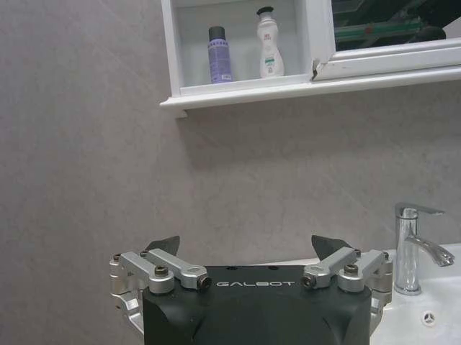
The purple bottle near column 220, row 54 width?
4.3 cm.

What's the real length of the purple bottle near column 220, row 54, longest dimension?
11.0 cm.

